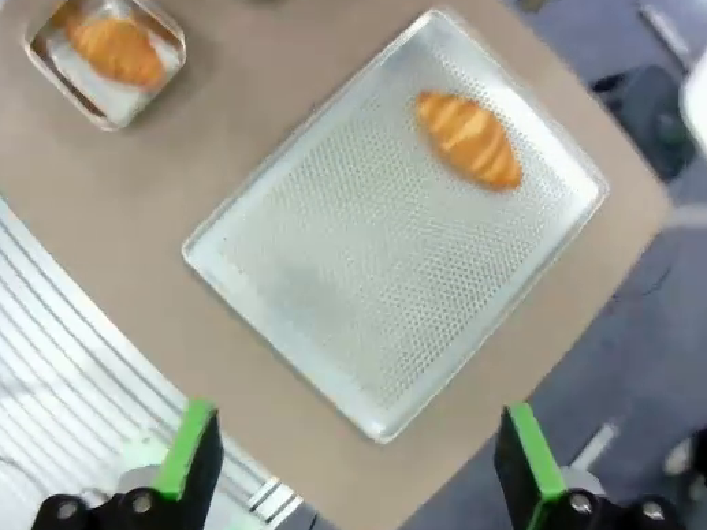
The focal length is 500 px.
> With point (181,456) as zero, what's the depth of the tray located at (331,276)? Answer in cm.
About 42.0 centimetres further away.
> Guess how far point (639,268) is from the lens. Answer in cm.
About 153.1 centimetres.
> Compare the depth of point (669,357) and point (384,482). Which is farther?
Point (669,357) is further.
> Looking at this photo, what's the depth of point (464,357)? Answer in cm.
It's about 53.7 centimetres away.
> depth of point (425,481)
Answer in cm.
54.0 centimetres.
